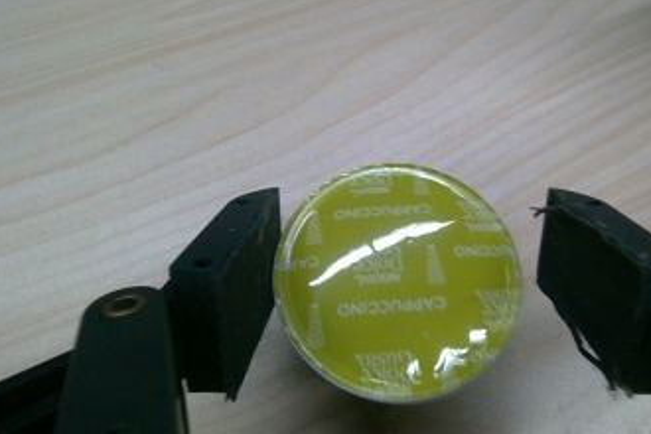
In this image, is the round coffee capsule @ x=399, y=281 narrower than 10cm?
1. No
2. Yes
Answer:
2.
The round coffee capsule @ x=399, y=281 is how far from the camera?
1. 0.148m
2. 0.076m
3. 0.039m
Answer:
2.
